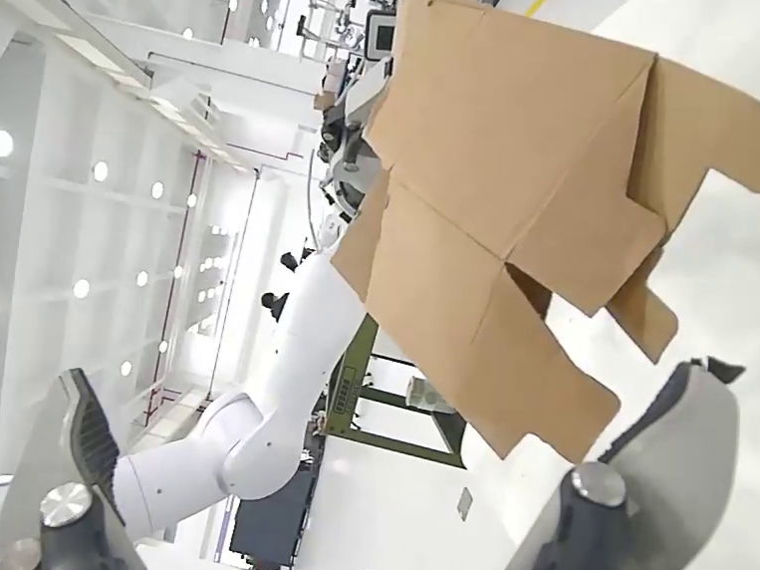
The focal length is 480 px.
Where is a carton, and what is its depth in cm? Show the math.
Position in the image: (545, 160)
Edges: (457, 409), (619, 43)
Size in the image = √((619 − 457)² + (409 − 43)²) = 400 px
Physical size ≈ 15.1 cm
Distance from the camera = focal length × physical size ÷ size in the image = 480 × 15.1 ÷ 400 = 18.1 cm
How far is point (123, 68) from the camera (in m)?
4.586
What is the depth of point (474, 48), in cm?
18.9
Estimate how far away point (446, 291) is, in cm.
21.1
